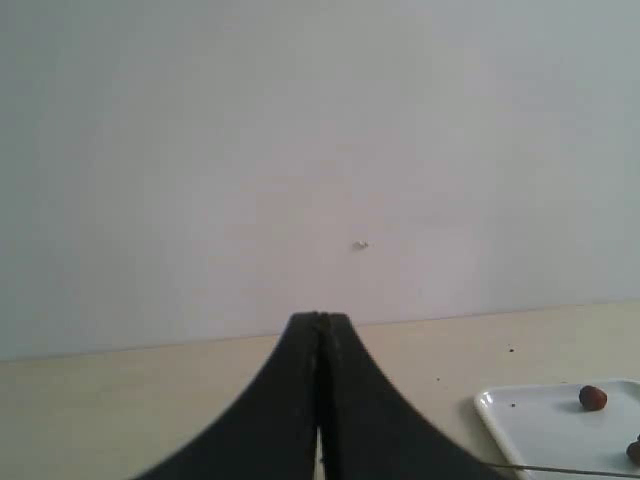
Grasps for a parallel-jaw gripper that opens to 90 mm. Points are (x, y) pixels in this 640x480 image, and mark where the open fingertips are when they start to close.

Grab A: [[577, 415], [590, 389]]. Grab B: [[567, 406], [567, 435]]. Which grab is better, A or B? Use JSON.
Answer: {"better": "A", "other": "misses"}

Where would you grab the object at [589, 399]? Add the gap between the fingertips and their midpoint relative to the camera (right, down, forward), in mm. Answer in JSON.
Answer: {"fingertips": [[571, 413], [612, 393]], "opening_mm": 68, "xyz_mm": [281, 190, 509]}

